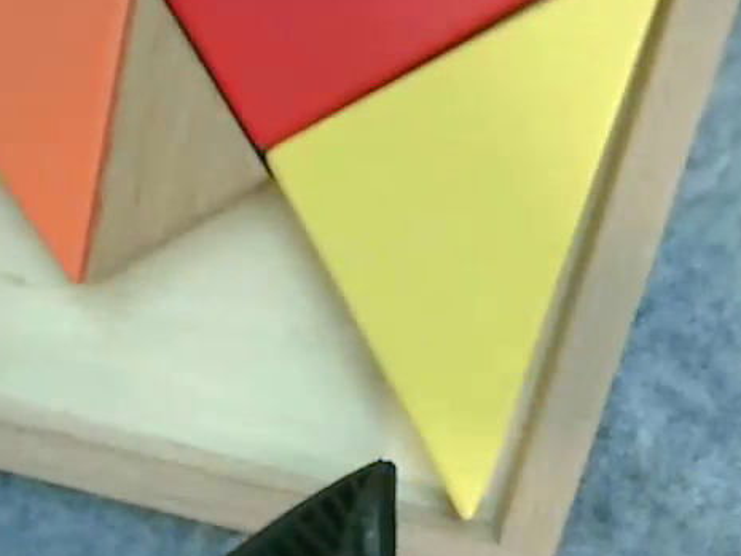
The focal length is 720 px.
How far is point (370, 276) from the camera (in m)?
0.115
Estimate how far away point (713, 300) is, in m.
0.124
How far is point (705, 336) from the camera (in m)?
0.125
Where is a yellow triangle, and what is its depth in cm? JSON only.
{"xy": [437, 195], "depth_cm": 11.2}
